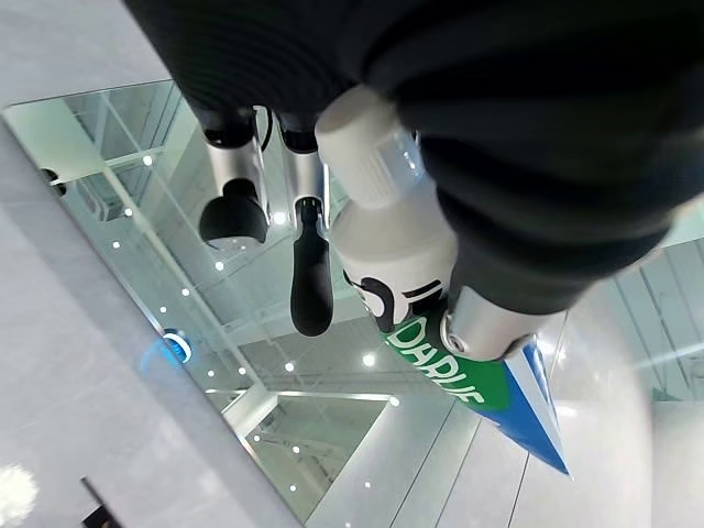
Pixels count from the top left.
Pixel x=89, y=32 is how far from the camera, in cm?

About 42.3cm

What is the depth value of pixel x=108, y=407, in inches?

About 14.0in

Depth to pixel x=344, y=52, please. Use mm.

About 60mm

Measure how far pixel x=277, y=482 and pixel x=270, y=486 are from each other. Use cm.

About 1.1cm

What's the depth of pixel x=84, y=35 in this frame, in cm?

About 41.8cm

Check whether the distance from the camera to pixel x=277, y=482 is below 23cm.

Nope

